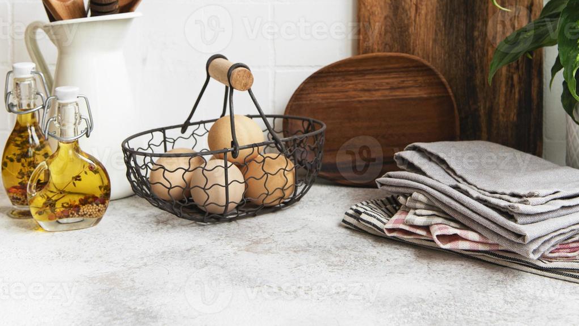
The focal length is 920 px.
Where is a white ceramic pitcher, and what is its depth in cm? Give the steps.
Position in the image: (94, 81)
Edges: (74, 19), (130, 193)
Apparent size = √((130 − 74)² + (193 − 19)²) = 183 px
True size ≈ 17.9 cm
Distance = focal length × true size / apparent size = 920 × 17.9 / 183 = 90.0 cm
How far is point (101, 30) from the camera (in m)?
0.899
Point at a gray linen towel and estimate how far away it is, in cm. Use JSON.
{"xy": [496, 220], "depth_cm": 75.3}
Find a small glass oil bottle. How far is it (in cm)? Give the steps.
Position in the image: (22, 135)
Edges: (18, 216), (26, 62)
Apparent size = √((26 − 18)² + (216 − 62)²) = 154 px
True size ≈ 14.7 cm
Distance = focal length × true size / apparent size = 920 × 14.7 / 154 = 87.8 cm
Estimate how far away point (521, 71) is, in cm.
99.5
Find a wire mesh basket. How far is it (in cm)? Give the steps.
Position in the image: (226, 158)
Edges: (127, 172), (323, 143)
Apparent size = √((323 − 127)² + (172 − 143)²) = 198 px
True size ≈ 18.6 cm
Distance = focal length × true size / apparent size = 920 × 18.6 / 198 = 86.4 cm
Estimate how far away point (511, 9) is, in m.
0.989
